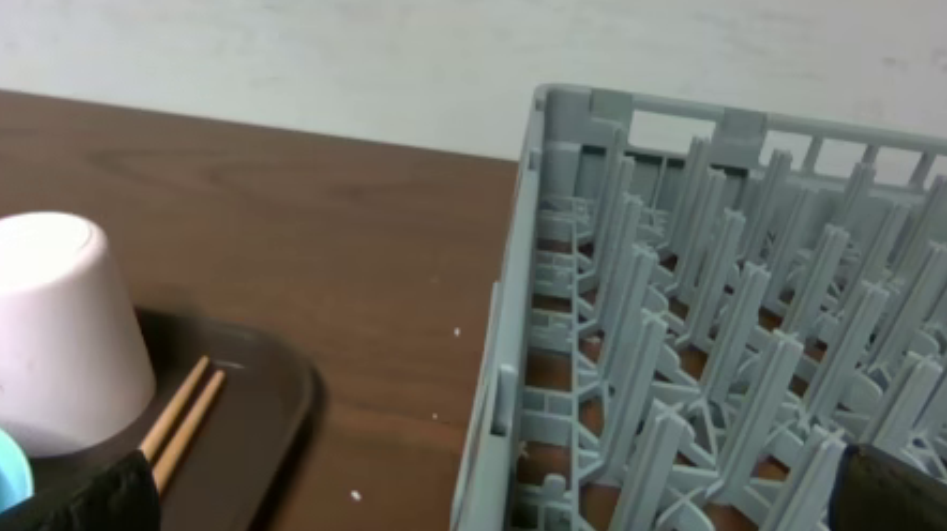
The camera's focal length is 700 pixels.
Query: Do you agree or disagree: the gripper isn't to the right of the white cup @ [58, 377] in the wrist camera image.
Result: disagree
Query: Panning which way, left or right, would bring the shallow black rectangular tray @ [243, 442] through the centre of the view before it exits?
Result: left
